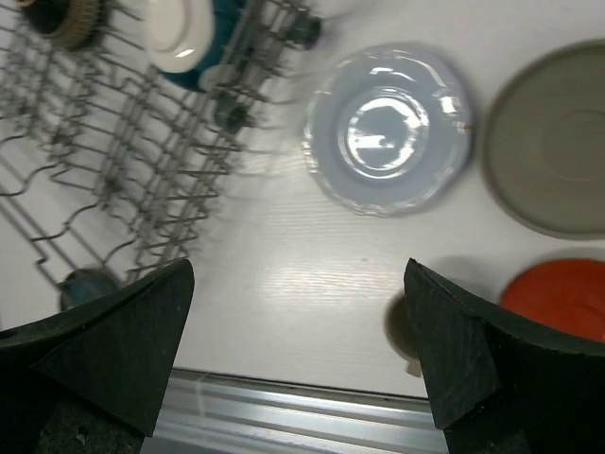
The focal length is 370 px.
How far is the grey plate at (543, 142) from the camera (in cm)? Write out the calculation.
Physical size ≈ 13.2 cm
Edge pixels: (543, 59), (543, 232)
Apparent size = 232 − 59 = 173 px
Distance from the camera = focal length × physical size ÷ apparent size = 370 × 13.2 ÷ 173 = 28.2 cm
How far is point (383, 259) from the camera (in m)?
0.36
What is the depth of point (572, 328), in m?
0.29
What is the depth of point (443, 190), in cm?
32.9
